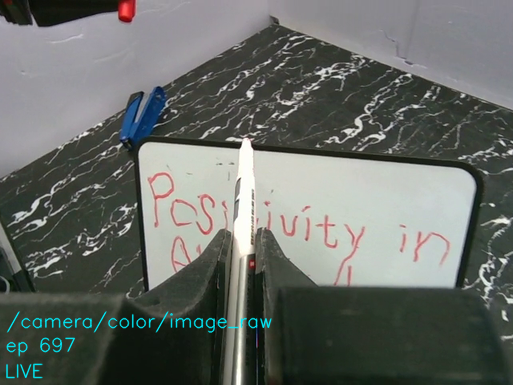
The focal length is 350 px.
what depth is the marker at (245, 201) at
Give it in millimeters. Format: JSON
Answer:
{"answer_mm": 153}
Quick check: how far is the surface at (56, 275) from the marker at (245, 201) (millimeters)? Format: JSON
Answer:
{"answer_mm": 432}
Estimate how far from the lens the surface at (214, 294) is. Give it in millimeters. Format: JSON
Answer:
{"answer_mm": 87}
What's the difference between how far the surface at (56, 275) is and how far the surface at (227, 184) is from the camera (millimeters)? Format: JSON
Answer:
{"answer_mm": 163}
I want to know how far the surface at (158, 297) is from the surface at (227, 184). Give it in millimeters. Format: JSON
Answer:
{"answer_mm": 235}
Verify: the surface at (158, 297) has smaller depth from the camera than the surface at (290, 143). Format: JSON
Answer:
{"answer": true}
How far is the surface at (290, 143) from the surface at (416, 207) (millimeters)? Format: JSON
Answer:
{"answer_mm": 330}
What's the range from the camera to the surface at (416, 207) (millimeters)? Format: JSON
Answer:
{"answer_mm": 260}
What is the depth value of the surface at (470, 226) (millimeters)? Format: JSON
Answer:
{"answer_mm": 251}
